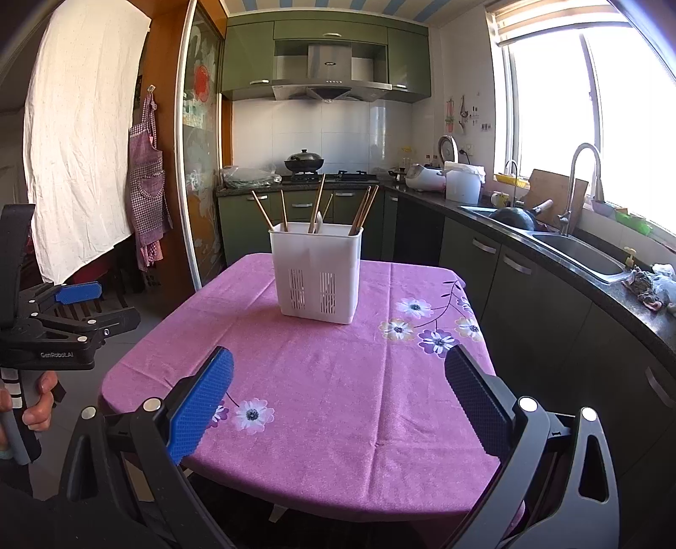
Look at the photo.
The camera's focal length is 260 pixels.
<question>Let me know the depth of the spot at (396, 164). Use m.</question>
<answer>approximately 2.332 m</answer>
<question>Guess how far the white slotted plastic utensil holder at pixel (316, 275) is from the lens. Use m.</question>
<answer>approximately 0.408 m</answer>
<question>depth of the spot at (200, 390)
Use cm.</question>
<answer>approximately 8.0 cm</answer>
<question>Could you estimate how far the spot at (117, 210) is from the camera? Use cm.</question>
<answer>approximately 94.9 cm</answer>
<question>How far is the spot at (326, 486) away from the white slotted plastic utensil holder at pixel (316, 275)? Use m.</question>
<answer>approximately 0.299 m</answer>
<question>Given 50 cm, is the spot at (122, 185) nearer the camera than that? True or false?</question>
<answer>false</answer>
